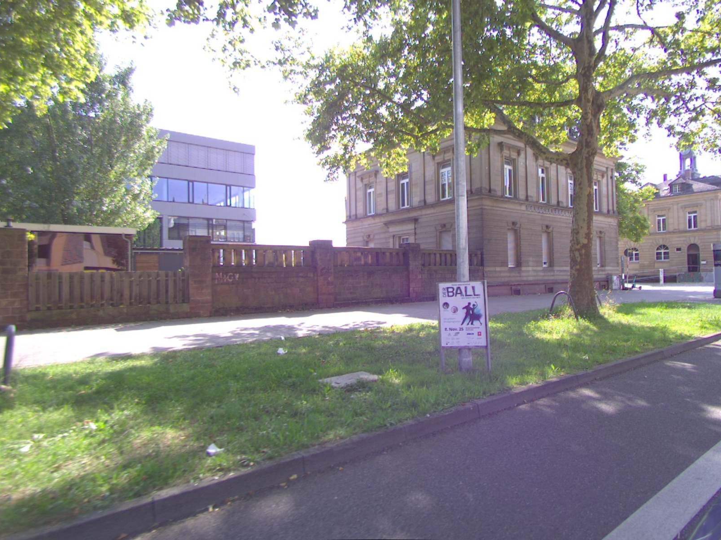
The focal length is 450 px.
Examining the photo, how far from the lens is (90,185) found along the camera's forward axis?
2240 cm

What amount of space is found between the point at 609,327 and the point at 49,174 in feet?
80.2

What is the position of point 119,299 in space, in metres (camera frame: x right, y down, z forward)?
(-6.99, 0.82, 13.37)

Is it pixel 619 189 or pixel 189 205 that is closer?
pixel 619 189

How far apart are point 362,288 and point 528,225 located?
12240 millimetres

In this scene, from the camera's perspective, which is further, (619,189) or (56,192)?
(619,189)

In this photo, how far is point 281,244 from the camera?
16.5m

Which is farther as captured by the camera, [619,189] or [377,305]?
[619,189]

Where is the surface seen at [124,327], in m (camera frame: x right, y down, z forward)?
(-6.05, 1.42, 11.83)

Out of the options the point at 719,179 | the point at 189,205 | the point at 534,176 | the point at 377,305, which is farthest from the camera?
the point at 719,179

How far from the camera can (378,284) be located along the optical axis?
19.0 m

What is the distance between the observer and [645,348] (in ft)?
24.2

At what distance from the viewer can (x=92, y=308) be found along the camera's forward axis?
42.4 ft

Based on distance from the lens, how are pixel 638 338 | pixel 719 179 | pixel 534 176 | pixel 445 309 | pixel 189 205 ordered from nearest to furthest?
pixel 445 309 < pixel 638 338 < pixel 534 176 < pixel 189 205 < pixel 719 179

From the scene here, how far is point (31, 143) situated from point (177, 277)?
1414 cm

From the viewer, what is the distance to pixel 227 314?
1478cm

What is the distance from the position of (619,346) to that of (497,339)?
83.7 inches

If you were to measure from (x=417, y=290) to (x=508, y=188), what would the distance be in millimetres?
9352

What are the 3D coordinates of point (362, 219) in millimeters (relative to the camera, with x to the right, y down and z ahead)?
(212, -3438, 31827)

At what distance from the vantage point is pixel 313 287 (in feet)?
56.3

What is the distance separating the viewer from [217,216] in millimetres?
49503

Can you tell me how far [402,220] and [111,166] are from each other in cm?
1637

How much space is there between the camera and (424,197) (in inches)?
1054
